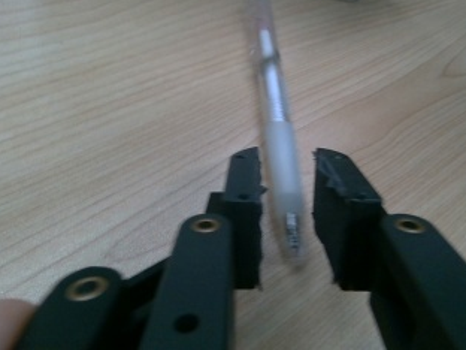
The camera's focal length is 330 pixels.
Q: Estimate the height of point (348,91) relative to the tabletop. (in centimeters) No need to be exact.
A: approx. 0 cm
